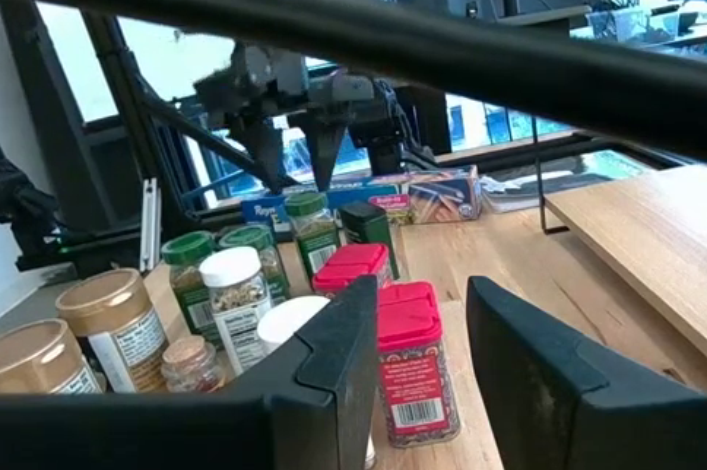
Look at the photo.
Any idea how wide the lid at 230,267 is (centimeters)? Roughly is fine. 4cm.
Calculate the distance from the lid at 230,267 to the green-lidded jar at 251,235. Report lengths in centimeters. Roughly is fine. 12cm.
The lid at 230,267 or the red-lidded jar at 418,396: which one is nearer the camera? The red-lidded jar.
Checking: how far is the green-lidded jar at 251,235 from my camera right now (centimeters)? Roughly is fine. 46cm.
